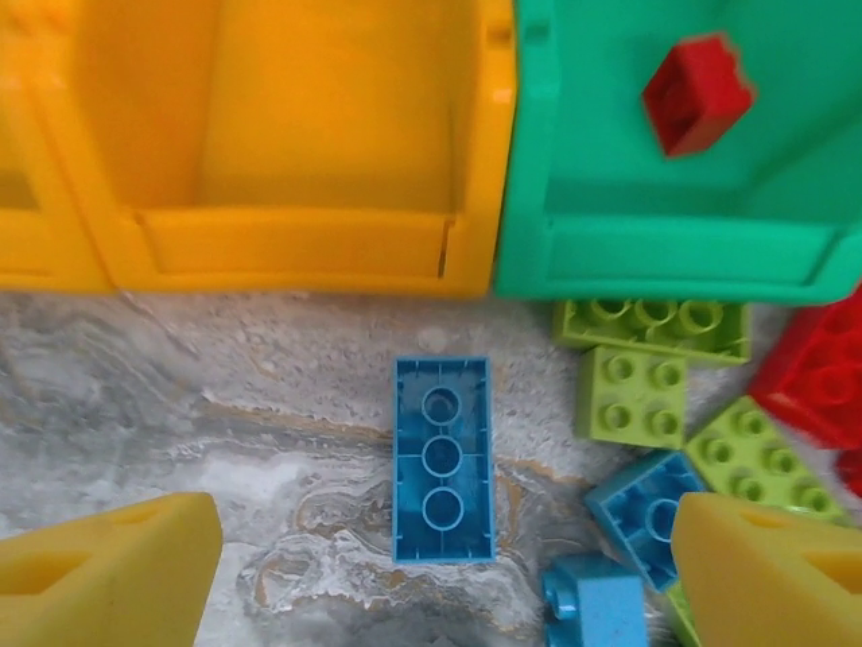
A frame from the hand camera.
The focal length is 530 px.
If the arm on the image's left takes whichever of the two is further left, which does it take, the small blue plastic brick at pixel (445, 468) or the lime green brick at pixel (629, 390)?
the small blue plastic brick
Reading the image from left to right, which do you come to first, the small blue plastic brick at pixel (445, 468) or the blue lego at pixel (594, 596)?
the small blue plastic brick
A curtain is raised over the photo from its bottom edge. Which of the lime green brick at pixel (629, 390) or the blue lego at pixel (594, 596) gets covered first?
the blue lego
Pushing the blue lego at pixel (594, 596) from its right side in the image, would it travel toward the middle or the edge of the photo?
the middle
